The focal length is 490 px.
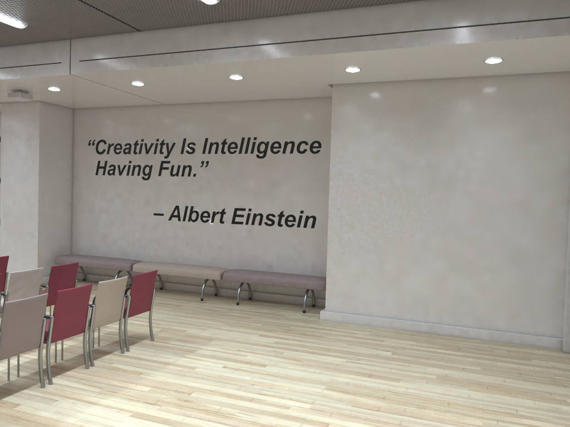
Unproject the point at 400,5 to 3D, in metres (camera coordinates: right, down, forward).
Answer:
(1.27, -2.29, 5.43)

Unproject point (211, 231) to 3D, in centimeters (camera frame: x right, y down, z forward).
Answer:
(-135, 32, 905)

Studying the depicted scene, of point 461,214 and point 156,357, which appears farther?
point 461,214

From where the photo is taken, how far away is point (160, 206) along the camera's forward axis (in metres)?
9.44

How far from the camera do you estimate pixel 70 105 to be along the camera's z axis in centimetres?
977

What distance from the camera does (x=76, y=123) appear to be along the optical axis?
33.2 ft

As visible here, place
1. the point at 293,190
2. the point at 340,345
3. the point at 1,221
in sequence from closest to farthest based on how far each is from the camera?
the point at 340,345 → the point at 293,190 → the point at 1,221

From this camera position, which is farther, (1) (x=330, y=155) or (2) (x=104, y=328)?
(1) (x=330, y=155)

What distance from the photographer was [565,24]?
4.86m

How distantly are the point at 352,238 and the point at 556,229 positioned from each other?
266cm

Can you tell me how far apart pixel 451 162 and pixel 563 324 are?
2.48 m

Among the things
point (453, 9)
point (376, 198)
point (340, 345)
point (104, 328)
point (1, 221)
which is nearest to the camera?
point (453, 9)

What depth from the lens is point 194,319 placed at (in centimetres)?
720

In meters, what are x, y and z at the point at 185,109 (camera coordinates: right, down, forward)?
(-1.85, -1.95, 9.19)

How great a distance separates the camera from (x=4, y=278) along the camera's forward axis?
22.7ft

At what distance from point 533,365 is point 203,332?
402 centimetres

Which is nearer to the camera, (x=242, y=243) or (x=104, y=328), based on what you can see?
(x=104, y=328)

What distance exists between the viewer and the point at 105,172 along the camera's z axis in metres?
9.89

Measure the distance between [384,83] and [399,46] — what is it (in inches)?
62.8

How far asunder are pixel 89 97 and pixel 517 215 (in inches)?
287

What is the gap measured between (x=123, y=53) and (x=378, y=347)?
17.0 feet

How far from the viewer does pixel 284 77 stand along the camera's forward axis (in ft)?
22.7

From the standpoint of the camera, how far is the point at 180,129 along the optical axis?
30.3ft
